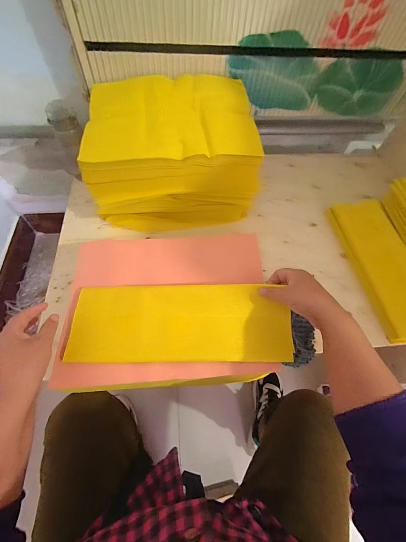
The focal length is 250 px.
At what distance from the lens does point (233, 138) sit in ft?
1.643

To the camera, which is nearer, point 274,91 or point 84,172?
point 84,172

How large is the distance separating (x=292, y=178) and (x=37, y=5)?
73.1cm

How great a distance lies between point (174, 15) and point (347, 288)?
69.3cm

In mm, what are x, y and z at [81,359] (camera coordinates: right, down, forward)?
(-184, 133, 371)

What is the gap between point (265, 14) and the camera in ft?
1.730

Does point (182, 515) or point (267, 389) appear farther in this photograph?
point (267, 389)

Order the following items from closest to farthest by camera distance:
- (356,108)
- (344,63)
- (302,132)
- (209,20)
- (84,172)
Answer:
(84,172) → (209,20) → (344,63) → (356,108) → (302,132)

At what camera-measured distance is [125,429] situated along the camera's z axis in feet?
1.387

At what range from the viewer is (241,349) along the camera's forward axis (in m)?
0.405

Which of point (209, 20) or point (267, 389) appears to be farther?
point (267, 389)

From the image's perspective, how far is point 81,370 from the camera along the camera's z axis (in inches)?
16.48

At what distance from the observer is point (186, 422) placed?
2.576ft

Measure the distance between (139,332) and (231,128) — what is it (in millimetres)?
441

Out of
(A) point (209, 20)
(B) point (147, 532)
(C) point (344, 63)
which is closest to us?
(B) point (147, 532)

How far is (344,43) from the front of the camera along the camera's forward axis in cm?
59.0

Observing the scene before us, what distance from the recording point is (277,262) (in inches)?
23.70

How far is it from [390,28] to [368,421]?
83.7cm

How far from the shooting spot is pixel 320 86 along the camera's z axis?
0.664 m

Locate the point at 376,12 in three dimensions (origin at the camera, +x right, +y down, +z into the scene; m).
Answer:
(0.387, -0.577, 0.550)

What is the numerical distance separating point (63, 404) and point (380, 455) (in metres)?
0.459

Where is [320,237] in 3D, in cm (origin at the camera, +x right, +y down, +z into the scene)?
(30.4, -8.6, 63.6)

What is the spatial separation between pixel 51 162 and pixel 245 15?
0.721m
